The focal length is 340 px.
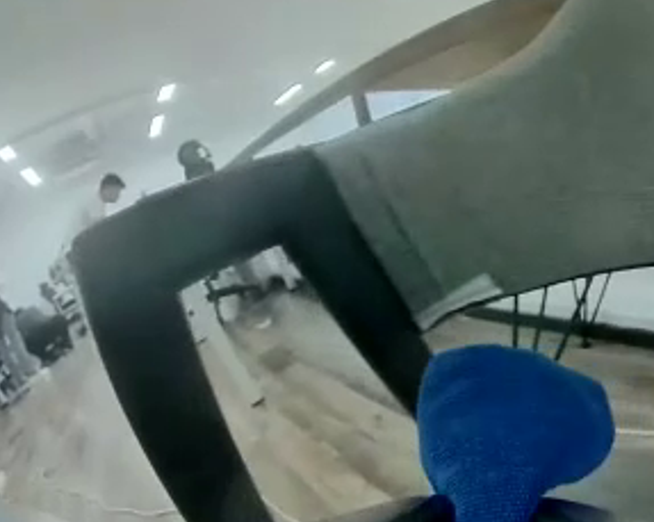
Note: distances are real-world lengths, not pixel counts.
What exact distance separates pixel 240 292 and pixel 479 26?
2515 mm

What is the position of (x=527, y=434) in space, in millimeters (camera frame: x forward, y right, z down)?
(79, 54, 50)

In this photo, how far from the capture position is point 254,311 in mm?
2428

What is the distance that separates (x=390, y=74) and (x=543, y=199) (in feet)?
1.067

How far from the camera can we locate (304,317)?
1.893 metres

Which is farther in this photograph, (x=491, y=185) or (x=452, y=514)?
(x=491, y=185)

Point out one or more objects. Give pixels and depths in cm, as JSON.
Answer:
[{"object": "cloth", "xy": [495, 475], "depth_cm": 7.5}]

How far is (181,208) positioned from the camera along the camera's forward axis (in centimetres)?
14.6

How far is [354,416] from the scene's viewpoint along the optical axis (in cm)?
94.4

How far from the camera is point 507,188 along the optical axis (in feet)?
0.555

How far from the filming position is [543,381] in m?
0.089

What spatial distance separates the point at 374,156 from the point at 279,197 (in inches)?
1.89

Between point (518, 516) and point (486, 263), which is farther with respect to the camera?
point (486, 263)

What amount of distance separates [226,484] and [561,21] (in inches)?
11.87

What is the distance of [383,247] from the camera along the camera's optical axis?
177 millimetres

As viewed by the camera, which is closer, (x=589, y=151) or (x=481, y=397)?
(x=481, y=397)

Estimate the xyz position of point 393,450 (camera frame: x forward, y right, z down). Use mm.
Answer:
(749, 129, 446)

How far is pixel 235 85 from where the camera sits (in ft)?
13.261
